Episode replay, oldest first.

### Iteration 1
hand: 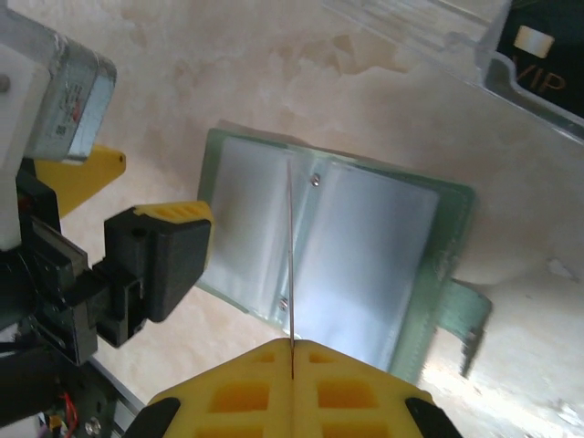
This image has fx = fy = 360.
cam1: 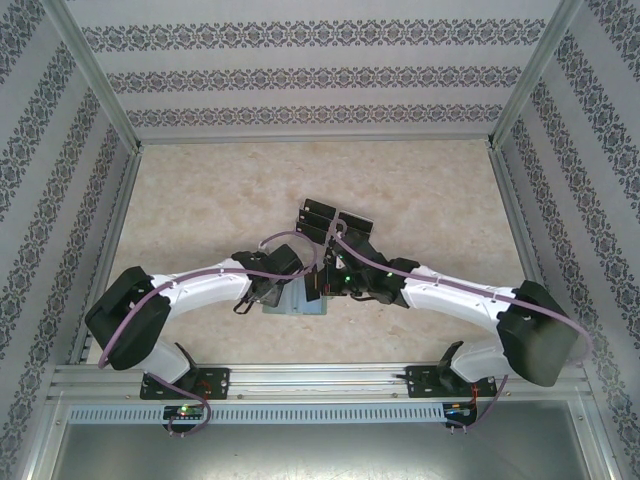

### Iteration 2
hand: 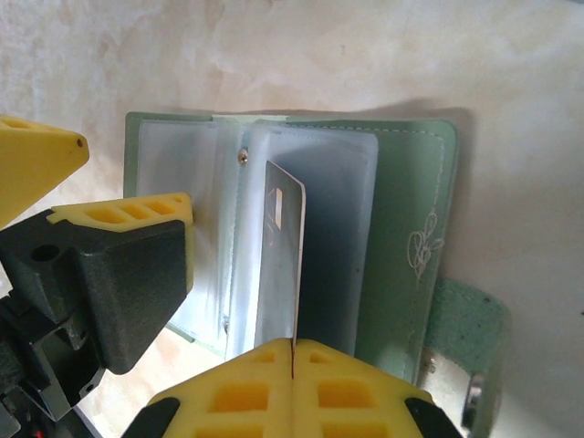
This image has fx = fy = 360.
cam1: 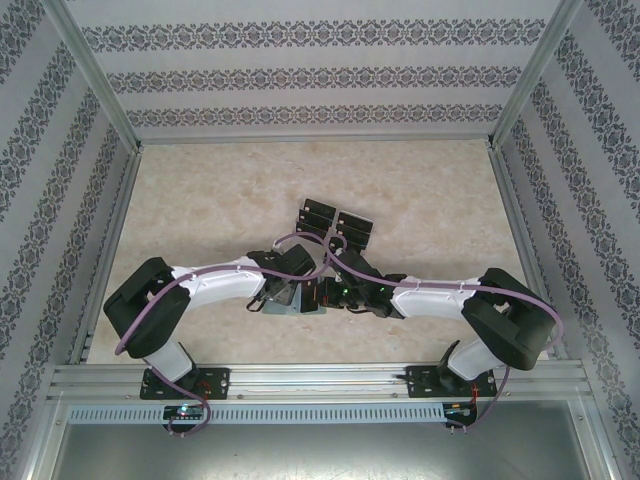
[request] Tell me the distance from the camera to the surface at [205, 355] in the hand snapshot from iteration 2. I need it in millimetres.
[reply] 171
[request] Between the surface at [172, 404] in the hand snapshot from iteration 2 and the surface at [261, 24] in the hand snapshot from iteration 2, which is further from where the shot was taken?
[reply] surface at [261, 24] in the hand snapshot from iteration 2
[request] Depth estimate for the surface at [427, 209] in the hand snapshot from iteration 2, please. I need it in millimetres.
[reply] 101
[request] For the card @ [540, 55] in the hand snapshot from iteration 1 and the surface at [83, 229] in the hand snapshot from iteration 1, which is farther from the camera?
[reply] surface at [83, 229] in the hand snapshot from iteration 1
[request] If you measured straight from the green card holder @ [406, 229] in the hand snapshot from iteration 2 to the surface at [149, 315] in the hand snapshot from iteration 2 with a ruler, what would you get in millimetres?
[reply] 89
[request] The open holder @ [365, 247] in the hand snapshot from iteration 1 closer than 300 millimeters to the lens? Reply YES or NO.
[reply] YES
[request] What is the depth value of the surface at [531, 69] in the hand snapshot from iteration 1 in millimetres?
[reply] 124
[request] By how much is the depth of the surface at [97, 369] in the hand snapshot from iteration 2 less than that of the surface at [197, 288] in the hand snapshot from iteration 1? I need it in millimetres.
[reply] 131
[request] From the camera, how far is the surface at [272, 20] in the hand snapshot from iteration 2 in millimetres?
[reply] 130
